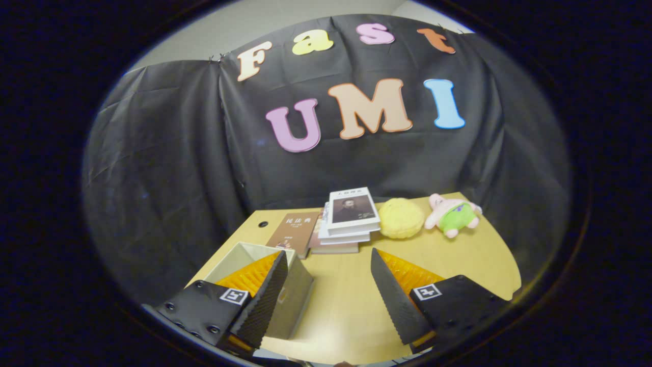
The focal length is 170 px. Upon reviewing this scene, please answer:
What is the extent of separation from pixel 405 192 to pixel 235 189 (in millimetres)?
1049

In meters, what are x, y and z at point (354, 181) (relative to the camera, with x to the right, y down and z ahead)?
(0.136, -0.056, 0.920)

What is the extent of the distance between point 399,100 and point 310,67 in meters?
0.493

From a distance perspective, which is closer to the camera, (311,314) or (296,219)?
(311,314)

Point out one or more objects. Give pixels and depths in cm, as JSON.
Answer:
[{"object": "desk", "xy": [351, 306], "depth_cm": 32.7}, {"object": "yellow ball", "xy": [401, 218], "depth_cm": 50.4}, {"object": "box", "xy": [286, 300], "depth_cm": 26.7}, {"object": "pink plush toy", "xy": [452, 214], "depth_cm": 43.8}, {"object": "brown book", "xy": [294, 232], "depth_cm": 62.5}]

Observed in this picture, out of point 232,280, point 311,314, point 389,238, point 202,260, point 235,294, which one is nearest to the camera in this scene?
point 235,294

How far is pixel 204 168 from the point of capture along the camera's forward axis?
2.557 feet

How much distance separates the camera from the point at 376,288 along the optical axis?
0.368 meters

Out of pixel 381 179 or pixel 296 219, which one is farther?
pixel 381 179

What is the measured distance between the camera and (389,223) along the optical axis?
51.4cm

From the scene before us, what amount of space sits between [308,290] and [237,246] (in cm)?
24.3

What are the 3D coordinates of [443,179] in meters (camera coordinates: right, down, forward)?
(0.615, -0.067, 0.749)

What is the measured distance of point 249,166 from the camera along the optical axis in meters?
0.987

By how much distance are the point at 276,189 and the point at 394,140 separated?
78.5 cm

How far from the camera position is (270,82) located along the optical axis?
2.363ft

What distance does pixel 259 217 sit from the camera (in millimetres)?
858

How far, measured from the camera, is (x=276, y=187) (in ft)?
3.470

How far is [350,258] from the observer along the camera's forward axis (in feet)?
1.627
